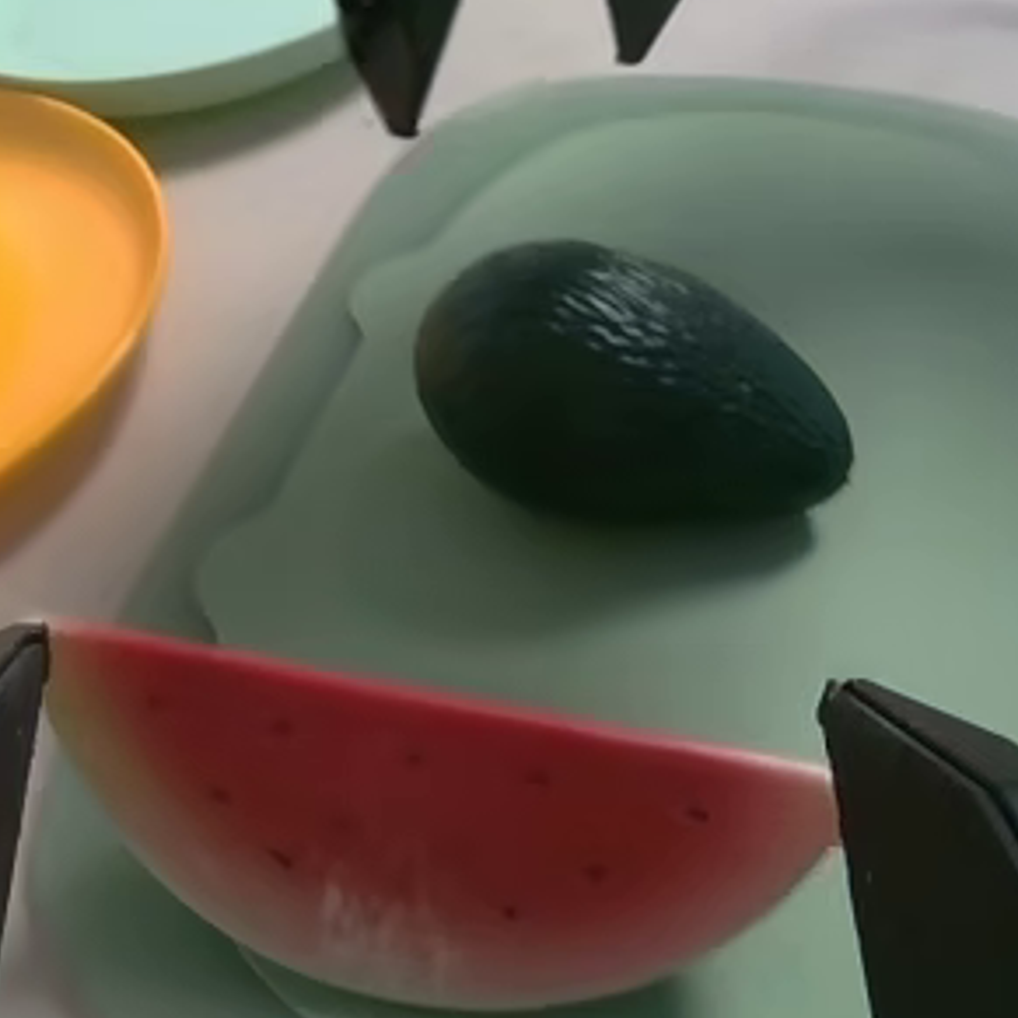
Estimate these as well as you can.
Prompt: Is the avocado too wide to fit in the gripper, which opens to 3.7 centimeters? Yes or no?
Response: yes

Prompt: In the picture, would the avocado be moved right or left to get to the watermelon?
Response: left

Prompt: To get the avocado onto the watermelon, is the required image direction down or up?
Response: down

